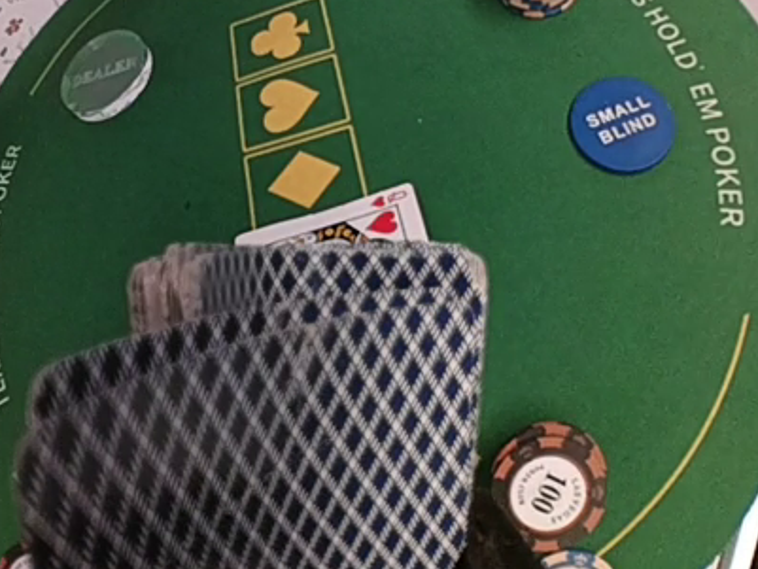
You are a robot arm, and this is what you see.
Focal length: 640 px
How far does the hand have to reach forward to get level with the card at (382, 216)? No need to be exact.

Approximately 18cm

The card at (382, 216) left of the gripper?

No

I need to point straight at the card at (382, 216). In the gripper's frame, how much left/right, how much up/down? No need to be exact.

Right 2cm and down 4cm

